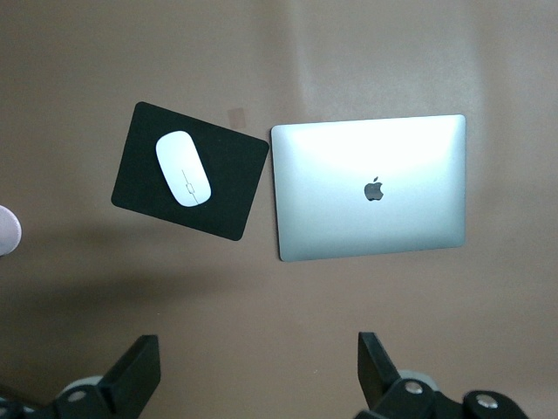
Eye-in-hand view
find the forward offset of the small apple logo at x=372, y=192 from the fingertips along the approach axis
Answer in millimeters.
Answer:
370 mm.
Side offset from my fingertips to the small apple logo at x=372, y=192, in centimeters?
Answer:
Probably 15.1 cm to the right.
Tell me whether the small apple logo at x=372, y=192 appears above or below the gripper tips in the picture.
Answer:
In the picture, the small apple logo at x=372, y=192 is above the gripper tips.
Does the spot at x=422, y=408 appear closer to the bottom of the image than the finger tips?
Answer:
Yes.
